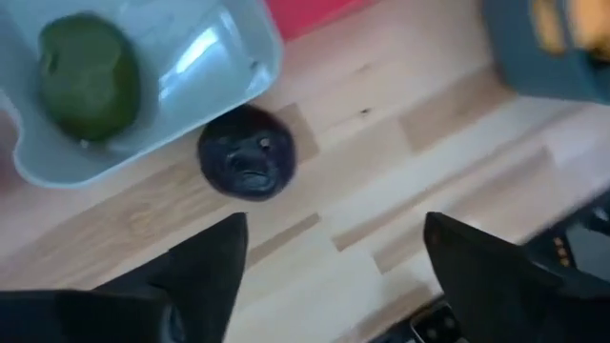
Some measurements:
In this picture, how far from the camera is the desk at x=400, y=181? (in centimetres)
27.9cm
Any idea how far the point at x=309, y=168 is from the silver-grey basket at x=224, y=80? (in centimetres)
9.5cm
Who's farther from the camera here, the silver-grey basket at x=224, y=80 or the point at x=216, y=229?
the silver-grey basket at x=224, y=80
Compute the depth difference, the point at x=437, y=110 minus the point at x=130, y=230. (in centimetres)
4.2cm
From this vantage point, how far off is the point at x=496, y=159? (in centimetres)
29.9cm
